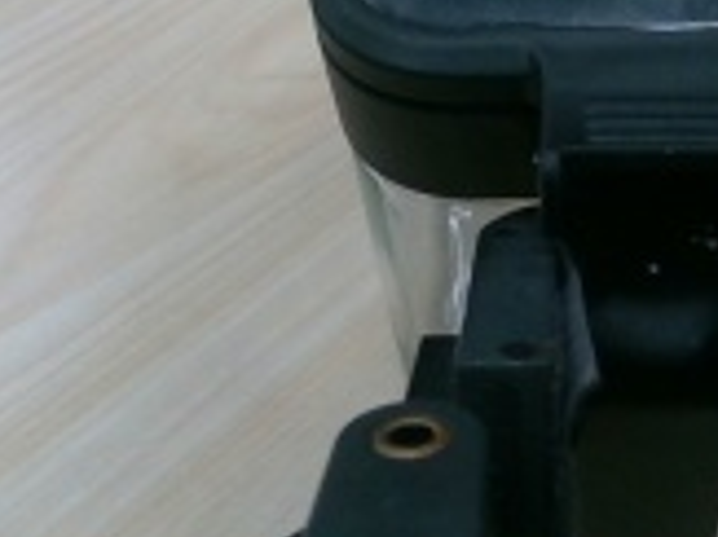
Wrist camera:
For the spot at pixel (640, 402) and the spot at pixel (403, 371), whose distance to the camera is larger? Answer in a sentence. The spot at pixel (403, 371) is deeper.
For the spot at pixel (240, 165) and the spot at pixel (676, 455), whose distance to the camera is larger? Answer in a sentence. The spot at pixel (240, 165) is deeper.
For the spot at pixel (226, 173) and the spot at pixel (676, 169), whose distance to the camera is larger? Answer in a sentence. The spot at pixel (226, 173) is deeper.
What distance is the spot at pixel (381, 525) from the camera at? Tell me briefly. Estimated at 63 mm.
how far is the spot at pixel (403, 371) from the spot at pixel (226, 173) in real life
Answer in a sentence. They're about 67 mm apart.
How far would I have to move to get from the spot at pixel (640, 402) to the spot at pixel (676, 169) in a straight line? Answer in a sentence. It's about 20 mm.
